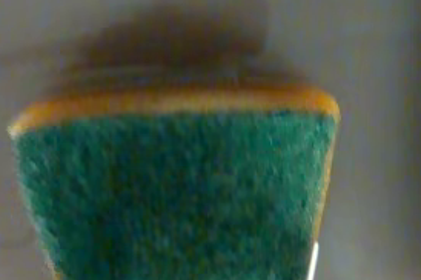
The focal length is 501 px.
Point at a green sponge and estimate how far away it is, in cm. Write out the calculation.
Location: (175, 234)
Edges: (47, 257), (312, 257)
Apparent span = 312 - 47 = 265 px
Physical span ≈ 4.5 cm
Depth = focal length * physical span / apparent span = 501 * 4.5 / 265 = 8.5 cm
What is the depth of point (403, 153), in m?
0.10
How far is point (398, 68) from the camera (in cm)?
10.1
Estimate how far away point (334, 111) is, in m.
0.10
